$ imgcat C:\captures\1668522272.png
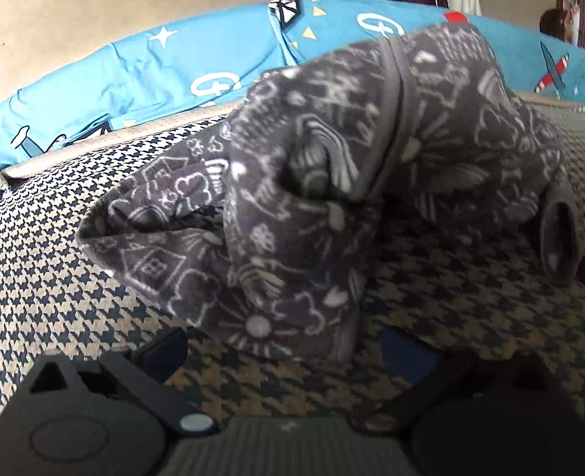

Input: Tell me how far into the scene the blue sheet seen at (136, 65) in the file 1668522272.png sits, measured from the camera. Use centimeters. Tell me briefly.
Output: 42.4 cm or so.
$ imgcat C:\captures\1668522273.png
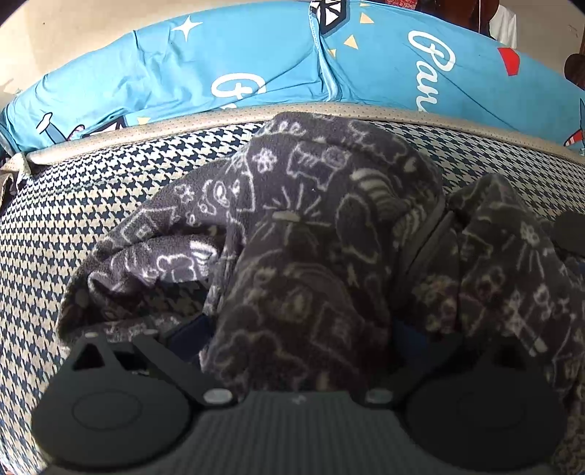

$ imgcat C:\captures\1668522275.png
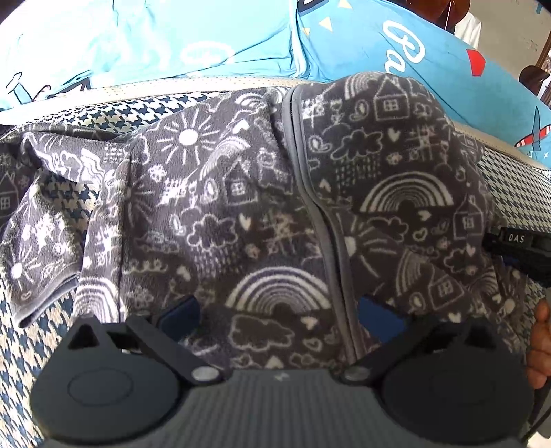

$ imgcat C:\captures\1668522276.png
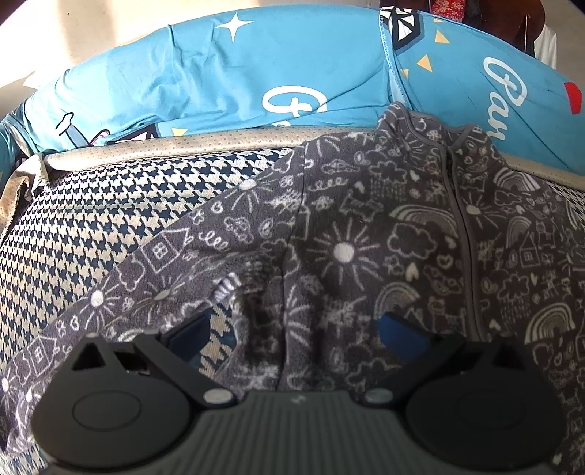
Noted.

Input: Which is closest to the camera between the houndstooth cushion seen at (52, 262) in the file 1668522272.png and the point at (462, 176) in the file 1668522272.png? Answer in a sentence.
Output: Pretty sure it's the point at (462, 176) in the file 1668522272.png.
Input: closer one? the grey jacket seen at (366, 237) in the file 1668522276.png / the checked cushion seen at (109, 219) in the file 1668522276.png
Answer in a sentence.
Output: That's the grey jacket.
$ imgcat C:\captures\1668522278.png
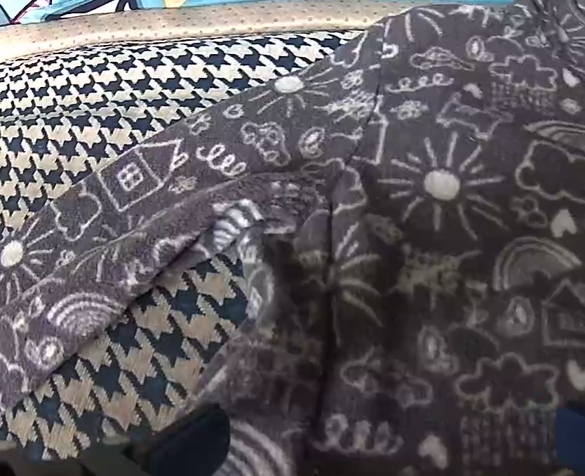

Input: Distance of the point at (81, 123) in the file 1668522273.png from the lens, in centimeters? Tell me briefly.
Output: 33.1 cm, roughly.
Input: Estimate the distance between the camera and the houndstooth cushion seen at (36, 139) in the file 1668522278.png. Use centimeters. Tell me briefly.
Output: Maybe 32.3 cm.
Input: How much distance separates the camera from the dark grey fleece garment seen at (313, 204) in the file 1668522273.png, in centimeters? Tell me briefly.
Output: Looks like 13.3 cm.
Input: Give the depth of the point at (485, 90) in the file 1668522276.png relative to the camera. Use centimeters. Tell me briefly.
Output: About 25.0 cm.
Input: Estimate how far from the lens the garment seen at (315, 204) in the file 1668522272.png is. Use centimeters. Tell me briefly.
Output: Roughly 15.5 cm.
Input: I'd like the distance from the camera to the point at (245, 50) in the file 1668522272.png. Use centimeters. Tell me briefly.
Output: 44.5 cm or so.
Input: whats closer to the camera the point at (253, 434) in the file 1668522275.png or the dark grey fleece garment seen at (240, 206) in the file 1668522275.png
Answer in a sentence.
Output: Pretty sure it's the point at (253, 434) in the file 1668522275.png.
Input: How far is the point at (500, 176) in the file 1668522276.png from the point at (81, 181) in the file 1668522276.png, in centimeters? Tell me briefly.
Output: Around 56.5 cm.
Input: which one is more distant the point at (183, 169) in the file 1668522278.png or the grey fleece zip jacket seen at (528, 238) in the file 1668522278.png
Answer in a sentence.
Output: That's the point at (183, 169) in the file 1668522278.png.
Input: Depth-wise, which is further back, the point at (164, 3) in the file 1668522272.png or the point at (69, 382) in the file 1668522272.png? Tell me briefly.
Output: The point at (164, 3) in the file 1668522272.png.
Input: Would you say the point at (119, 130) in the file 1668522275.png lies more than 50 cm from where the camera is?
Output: No
